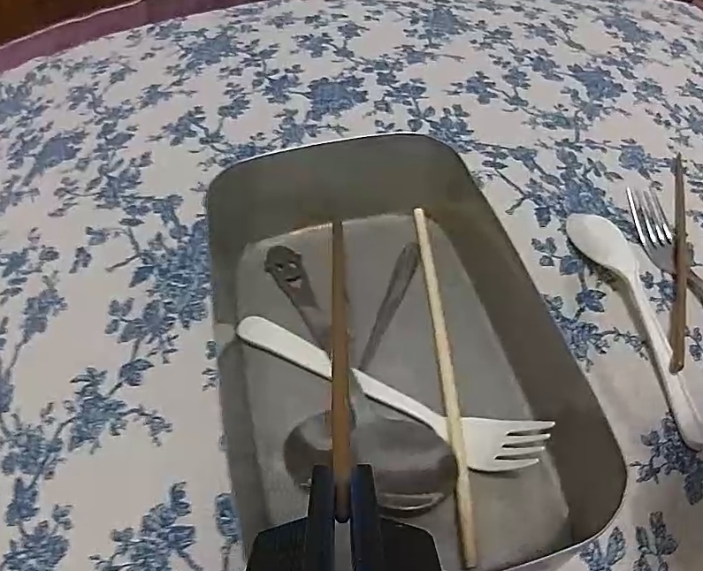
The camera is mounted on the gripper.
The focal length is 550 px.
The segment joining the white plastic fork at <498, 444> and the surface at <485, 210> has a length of 10.5 cm.
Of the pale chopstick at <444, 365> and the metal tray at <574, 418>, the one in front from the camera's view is the metal tray.
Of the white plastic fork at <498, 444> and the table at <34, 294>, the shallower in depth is the white plastic fork.
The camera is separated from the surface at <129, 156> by 37.3 cm.
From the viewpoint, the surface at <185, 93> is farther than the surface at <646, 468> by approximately 23.2 cm.
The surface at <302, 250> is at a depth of 28.8 cm.
